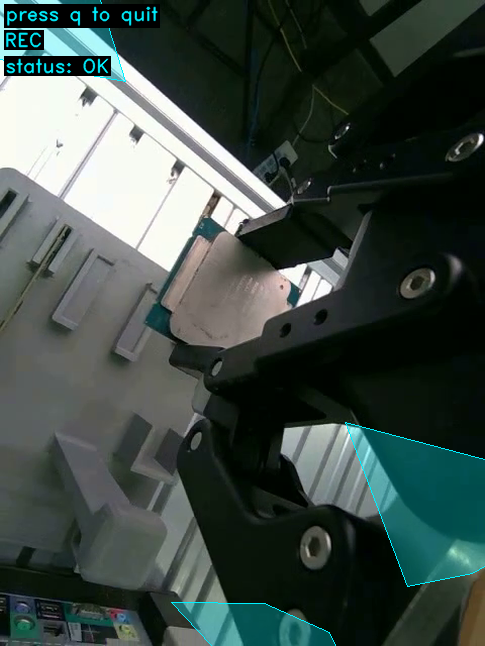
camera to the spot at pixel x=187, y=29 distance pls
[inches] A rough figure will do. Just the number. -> 45
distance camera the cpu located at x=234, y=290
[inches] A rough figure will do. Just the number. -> 6
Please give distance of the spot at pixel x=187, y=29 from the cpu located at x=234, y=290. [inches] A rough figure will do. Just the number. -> 52
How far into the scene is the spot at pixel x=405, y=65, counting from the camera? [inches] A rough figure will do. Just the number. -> 62
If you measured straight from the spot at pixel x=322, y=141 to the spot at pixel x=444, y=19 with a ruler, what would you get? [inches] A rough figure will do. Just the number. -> 23
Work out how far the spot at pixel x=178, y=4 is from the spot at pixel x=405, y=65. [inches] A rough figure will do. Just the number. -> 37
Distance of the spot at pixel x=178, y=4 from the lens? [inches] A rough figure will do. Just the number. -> 45
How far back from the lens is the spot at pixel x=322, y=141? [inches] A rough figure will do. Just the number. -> 57
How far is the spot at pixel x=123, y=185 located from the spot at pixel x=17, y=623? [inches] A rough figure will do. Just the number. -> 12
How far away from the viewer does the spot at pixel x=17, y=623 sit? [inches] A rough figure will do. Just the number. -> 9
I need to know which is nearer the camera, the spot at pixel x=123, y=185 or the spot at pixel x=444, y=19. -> spot at pixel x=123, y=185
